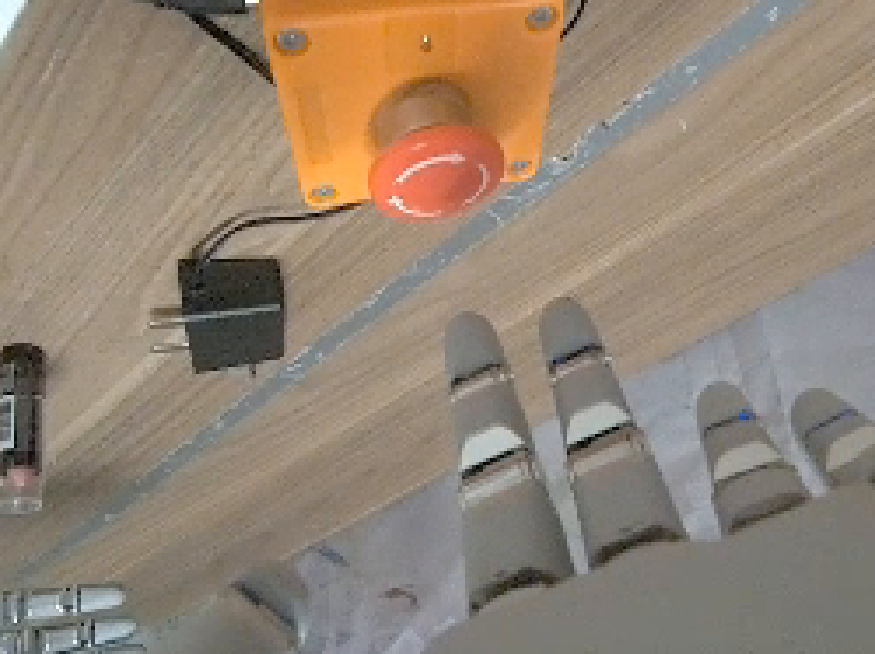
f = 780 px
### With the gripper opened to 2 inches, will the red button at pixel [435, 173] fit between the fingers? (yes/no)
yes

### the depth at the red button at pixel [435, 173]?
8.3 inches

